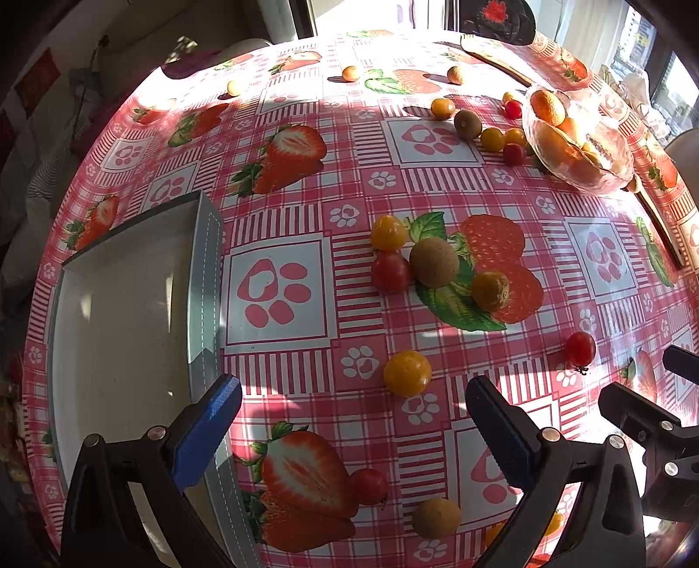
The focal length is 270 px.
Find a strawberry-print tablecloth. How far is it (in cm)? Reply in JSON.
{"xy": [280, 296], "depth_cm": 15.8}
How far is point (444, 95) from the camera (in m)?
0.217
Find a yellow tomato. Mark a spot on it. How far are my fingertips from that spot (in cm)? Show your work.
Where the fingertips would meet: pixel (351, 368), depth ≈ 13.1 cm
Yellow tomato: pixel (406, 373), depth ≈ 12.0 cm
Forward = object depth - fingertip depth = 12.0 - 13.1 = -1.1 cm
Right of the fingertips ≈ 2.5 cm
Down from the fingertips ≈ 0.0 cm
Straight-line distance = sqrt(forward^2 + right^2 + down^2) = sqrt((-1.1)^2 + 2.5^2 + 0.0^2) = 2.7 cm
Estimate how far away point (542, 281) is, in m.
0.144
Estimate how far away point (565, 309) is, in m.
0.136
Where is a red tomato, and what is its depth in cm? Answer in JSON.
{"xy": [390, 271], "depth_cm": 13.8}
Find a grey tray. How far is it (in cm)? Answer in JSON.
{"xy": [126, 315], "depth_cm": 16.2}
